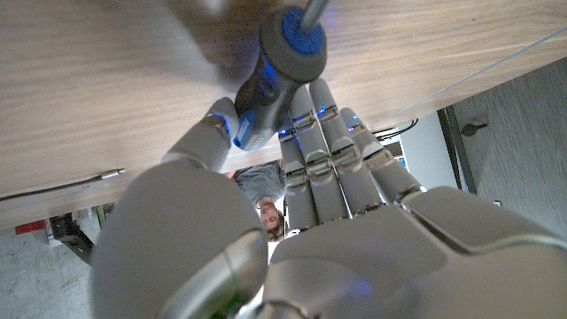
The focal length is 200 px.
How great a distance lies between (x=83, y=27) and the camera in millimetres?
96

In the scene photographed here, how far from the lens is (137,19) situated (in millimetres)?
100

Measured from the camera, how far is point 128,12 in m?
0.095

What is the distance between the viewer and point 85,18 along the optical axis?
92 millimetres

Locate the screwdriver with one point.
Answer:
(269, 84)

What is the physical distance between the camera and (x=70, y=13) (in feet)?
0.291
